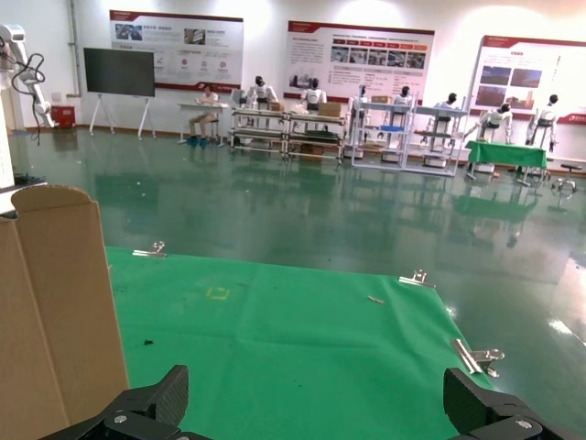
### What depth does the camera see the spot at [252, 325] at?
Approx. 0.579m.

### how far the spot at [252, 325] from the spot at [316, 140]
Approx. 5.888m.

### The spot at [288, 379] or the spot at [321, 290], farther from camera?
The spot at [321, 290].

